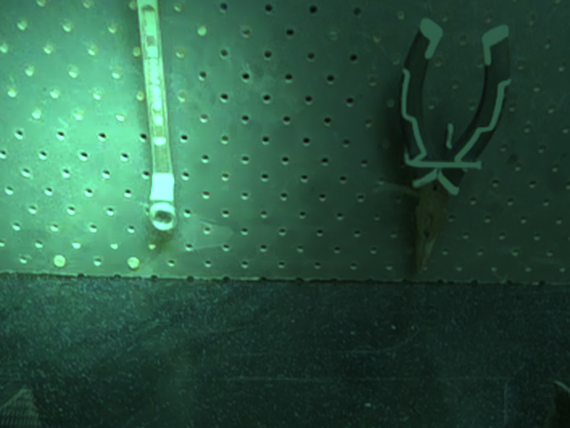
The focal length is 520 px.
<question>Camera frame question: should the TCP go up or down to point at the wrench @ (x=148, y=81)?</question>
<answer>up</answer>
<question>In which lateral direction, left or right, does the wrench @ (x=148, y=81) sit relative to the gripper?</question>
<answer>left</answer>
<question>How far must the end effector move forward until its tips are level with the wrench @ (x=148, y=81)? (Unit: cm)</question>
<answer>23.7 centimetres</answer>
